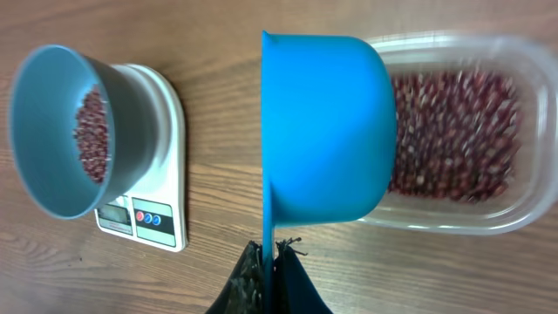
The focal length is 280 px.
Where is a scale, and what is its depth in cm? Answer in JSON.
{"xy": [142, 217], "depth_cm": 34.9}
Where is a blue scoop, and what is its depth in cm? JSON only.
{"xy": [330, 127], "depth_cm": 8.6}
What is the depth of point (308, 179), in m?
0.09
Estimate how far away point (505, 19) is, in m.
0.20
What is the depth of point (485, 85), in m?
0.18
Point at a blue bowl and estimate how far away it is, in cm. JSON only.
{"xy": [58, 75], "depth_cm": 30.4}
